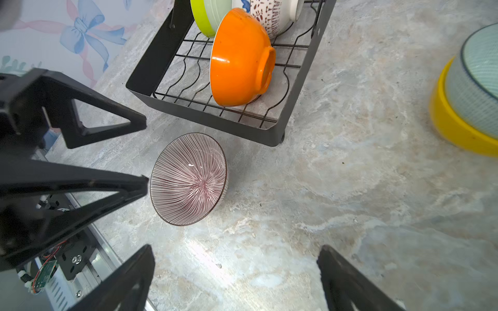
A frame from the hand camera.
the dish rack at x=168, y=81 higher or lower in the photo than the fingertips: Higher
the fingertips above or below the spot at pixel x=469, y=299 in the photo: Above
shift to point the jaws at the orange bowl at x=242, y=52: 4 mm right; 98 mm up
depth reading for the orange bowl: 213 mm
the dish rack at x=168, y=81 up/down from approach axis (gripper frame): 51 mm up
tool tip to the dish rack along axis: 362 mm
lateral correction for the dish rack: Left
